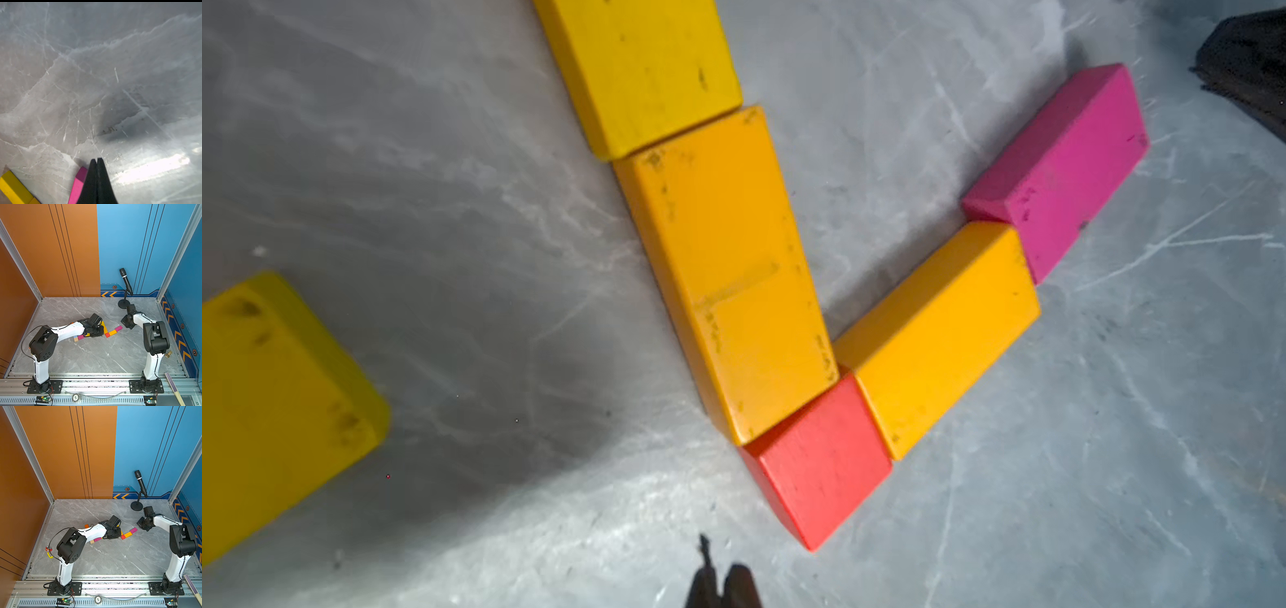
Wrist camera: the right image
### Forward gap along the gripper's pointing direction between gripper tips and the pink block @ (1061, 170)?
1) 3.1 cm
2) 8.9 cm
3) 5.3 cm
2

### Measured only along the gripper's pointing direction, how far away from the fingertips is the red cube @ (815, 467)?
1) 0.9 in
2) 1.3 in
2

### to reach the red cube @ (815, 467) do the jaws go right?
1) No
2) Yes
2

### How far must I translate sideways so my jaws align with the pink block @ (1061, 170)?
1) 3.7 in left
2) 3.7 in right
2

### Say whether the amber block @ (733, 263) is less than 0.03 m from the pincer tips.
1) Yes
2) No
2

